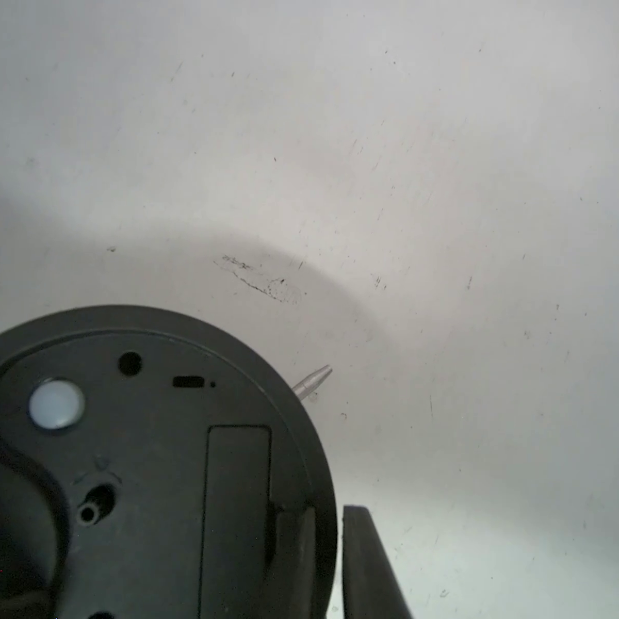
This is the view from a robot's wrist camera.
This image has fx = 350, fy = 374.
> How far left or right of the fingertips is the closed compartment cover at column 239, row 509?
About 1.6 centimetres to the left, I think.
